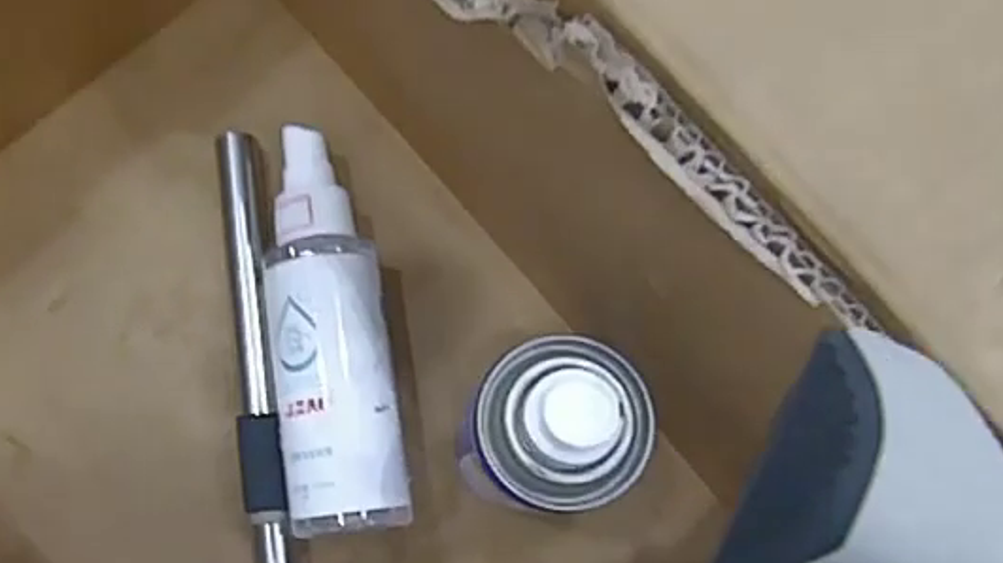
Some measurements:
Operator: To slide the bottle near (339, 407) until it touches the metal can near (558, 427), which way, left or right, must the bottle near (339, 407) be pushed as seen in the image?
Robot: right
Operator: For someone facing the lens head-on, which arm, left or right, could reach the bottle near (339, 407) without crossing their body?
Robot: right
